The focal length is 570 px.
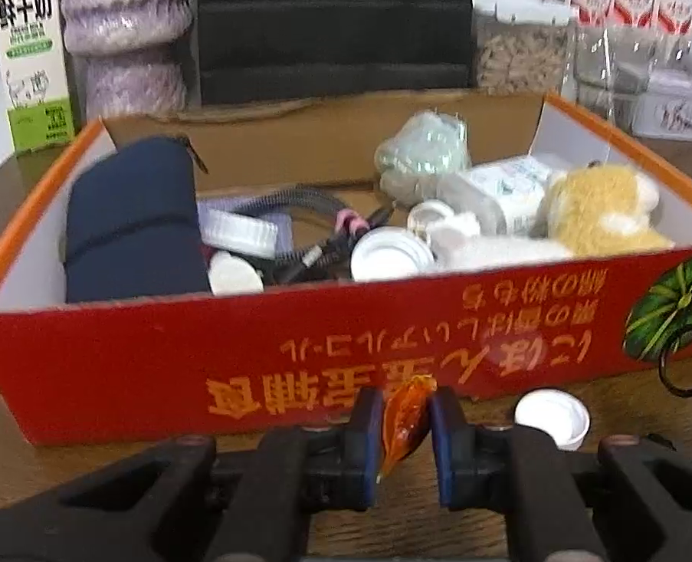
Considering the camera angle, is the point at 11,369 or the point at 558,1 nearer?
the point at 11,369

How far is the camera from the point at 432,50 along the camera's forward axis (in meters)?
0.509

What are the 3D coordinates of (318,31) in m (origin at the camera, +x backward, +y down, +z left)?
(-0.495, -0.229, 0.029)

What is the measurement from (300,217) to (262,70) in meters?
0.207

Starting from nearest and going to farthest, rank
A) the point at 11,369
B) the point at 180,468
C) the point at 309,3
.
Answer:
the point at 180,468
the point at 11,369
the point at 309,3

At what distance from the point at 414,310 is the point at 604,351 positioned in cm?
9.6

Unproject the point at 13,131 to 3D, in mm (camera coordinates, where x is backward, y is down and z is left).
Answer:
(-524, -153, 360)

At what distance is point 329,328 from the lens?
0.195 metres

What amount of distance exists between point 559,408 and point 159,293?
16.7 centimetres

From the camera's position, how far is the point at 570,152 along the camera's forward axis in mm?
370

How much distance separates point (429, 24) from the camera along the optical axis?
1.620 feet

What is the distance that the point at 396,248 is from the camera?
0.918 ft

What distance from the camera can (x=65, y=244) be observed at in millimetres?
263

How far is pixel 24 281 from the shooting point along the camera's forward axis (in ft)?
0.711

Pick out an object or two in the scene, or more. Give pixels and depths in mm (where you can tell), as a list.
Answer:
- flower vase [127,8]: 457 mm
- milk carton [31,47]: 486 mm
- yellow plush toy [606,215]: 247 mm
- white lid [550,419]
- navy pouch [131,223]: 241 mm
- red cardboard box [292,353]: 200 mm

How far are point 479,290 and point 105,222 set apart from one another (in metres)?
0.166

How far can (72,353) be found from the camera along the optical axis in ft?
0.610

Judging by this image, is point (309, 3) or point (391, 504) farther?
point (309, 3)
